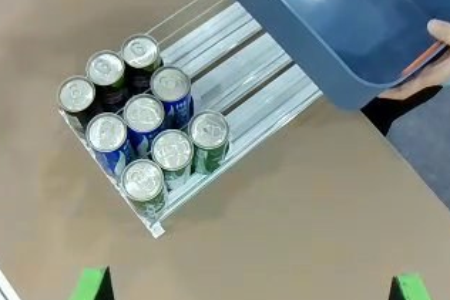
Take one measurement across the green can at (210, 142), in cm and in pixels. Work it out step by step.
Physical span ≈ 4.4 cm
Edges: (192, 142), (228, 142)
Span in the image = 228 − 192 = 36 px
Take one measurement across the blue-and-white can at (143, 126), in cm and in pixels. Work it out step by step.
Physical span ≈ 4.4 cm
Edges: (127, 126), (163, 126)
Span in the image = 163 − 127 = 36 px
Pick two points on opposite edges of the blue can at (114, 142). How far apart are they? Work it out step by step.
Physical span ≈ 4.6 cm
Edges: (94, 153), (128, 136)
Span in the image = √((128 − 94)² + (153 − 136)²) = 38 px
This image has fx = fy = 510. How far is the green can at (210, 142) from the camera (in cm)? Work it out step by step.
Distance from the camera = focal length × physical span / span in the image = 510 × 4.4 / 36 = 62.3 cm
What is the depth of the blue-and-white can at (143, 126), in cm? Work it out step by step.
Distance from the camera = focal length × physical span / span in the image = 510 × 4.4 / 36 = 62.3 cm
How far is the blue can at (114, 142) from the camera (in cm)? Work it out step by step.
Distance from the camera = focal length × physical span / span in the image = 510 × 4.6 / 38 = 61.7 cm
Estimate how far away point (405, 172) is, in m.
0.787
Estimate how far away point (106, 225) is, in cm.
72.6
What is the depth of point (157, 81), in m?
0.649
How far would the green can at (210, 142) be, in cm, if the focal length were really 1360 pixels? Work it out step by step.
Distance from the camera = focal length × physical span / span in the image = 1360 × 4.4 / 36 = 166.2 cm
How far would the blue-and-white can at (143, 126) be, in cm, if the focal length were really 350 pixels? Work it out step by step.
Distance from the camera = focal length × physical span / span in the image = 350 × 4.4 / 36 = 42.8 cm
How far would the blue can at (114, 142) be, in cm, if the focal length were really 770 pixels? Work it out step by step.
Distance from the camera = focal length × physical span / span in the image = 770 × 4.6 / 38 = 93.2 cm
